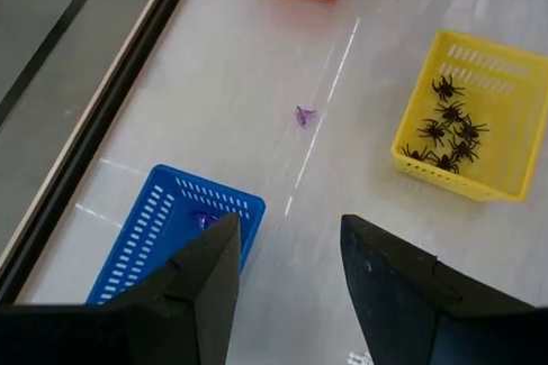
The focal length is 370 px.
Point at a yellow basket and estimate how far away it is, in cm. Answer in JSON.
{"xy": [506, 76], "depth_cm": 36.5}
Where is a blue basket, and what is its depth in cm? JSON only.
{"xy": [179, 194], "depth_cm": 37.5}
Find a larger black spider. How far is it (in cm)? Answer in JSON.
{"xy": [447, 90], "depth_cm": 39.3}
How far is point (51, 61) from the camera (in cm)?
158.6
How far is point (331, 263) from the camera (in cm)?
34.7
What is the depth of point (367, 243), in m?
0.086
